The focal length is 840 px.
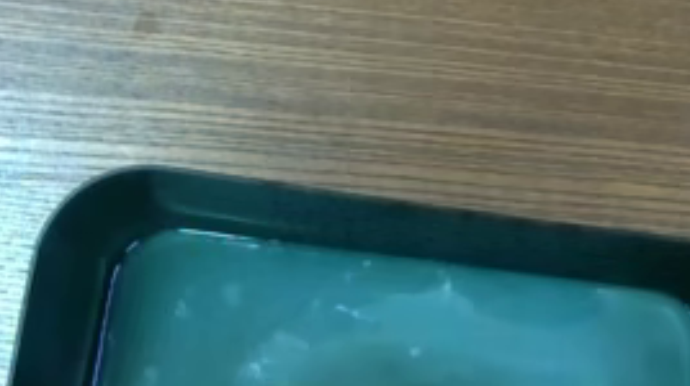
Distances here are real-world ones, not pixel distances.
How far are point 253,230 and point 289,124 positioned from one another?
1.43 inches

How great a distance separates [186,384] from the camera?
9.18 inches

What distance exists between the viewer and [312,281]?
23.9 centimetres

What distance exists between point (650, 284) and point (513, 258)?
4.1 centimetres

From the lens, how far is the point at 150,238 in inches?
9.50

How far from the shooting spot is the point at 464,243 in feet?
0.734

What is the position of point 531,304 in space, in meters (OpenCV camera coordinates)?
(0.054, 0.032, 0.237)

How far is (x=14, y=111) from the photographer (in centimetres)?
25.5

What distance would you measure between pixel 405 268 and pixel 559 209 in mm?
51

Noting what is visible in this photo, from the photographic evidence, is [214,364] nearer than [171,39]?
Yes

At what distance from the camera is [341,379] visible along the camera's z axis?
233 millimetres

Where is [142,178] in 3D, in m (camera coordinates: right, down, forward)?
(-0.049, -0.003, 0.211)

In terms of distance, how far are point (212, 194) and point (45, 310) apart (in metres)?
0.048

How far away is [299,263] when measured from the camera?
0.240 meters

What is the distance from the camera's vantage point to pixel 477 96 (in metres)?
0.255

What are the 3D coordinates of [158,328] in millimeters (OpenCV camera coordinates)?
(-51, 38, 237)

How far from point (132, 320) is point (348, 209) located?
0.235ft

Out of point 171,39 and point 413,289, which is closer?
point 413,289

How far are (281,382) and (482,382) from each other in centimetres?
5.6

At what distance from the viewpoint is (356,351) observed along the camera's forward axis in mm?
235

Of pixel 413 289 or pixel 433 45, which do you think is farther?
pixel 433 45
